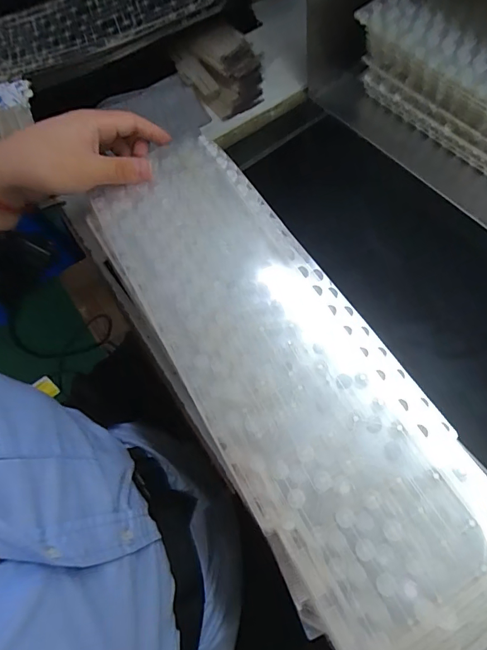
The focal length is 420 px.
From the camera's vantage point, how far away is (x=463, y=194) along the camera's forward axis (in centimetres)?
46.4

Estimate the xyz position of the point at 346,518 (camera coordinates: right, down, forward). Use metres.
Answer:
(0.061, 0.112, 0.242)

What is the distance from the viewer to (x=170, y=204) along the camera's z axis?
0.362m

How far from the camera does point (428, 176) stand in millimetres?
481

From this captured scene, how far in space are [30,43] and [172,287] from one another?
377 millimetres

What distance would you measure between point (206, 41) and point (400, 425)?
476 mm

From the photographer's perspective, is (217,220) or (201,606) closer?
(217,220)

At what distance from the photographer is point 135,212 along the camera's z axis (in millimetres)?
362

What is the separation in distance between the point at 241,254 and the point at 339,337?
101mm

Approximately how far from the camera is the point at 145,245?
0.347 metres

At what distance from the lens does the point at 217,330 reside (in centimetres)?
30.5

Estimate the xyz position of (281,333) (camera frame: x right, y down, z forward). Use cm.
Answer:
(2.8, 0.6, 29.5)

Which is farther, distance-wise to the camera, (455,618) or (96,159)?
(96,159)

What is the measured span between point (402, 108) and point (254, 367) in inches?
15.19

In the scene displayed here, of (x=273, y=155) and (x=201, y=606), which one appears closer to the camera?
(x=201, y=606)

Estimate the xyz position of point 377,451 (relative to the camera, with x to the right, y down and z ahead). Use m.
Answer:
(0.083, 0.077, 0.253)

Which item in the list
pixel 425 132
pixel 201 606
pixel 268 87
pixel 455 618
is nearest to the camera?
pixel 455 618

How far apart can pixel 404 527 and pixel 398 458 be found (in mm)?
37

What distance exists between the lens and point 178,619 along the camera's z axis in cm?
36.2

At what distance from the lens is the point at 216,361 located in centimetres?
29.7

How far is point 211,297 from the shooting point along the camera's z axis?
1.038ft

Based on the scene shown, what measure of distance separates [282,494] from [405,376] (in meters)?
0.110

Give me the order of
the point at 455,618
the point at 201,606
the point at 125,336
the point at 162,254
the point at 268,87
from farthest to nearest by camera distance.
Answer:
1. the point at 125,336
2. the point at 268,87
3. the point at 201,606
4. the point at 162,254
5. the point at 455,618
